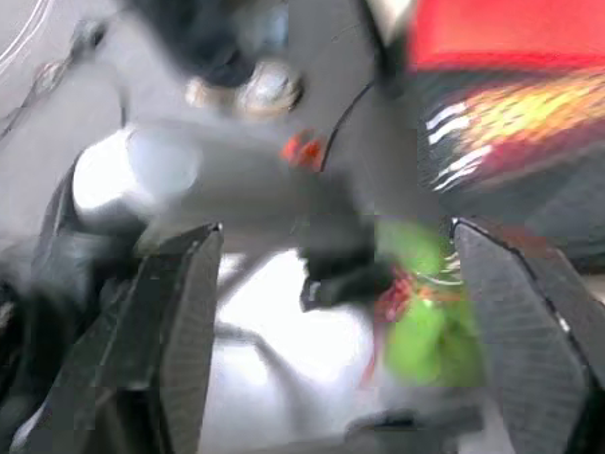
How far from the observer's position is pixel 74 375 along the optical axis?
0.216 ft

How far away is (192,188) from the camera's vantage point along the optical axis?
1.173 ft

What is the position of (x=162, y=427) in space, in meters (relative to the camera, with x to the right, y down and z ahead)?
(-0.017, 0.025, 0.066)

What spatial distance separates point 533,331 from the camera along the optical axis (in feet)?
0.25

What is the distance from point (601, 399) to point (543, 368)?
0.033 ft

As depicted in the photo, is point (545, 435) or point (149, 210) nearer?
point (545, 435)

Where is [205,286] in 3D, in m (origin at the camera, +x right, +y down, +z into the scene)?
(-0.016, 0.010, 0.089)

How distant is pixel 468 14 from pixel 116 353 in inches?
6.88

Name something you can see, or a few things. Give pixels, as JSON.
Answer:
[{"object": "green pull tag", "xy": [431, 321]}]

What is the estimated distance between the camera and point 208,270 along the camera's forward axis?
9.1cm

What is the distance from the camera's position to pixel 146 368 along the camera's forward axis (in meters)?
0.06

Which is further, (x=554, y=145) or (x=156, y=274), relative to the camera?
(x=554, y=145)

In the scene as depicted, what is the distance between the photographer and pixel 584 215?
0.17 metres

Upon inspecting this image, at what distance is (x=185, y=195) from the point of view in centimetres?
35.3

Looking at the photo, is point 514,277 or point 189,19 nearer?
point 514,277

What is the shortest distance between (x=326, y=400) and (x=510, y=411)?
82.8 cm

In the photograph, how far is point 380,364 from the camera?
34.04 inches
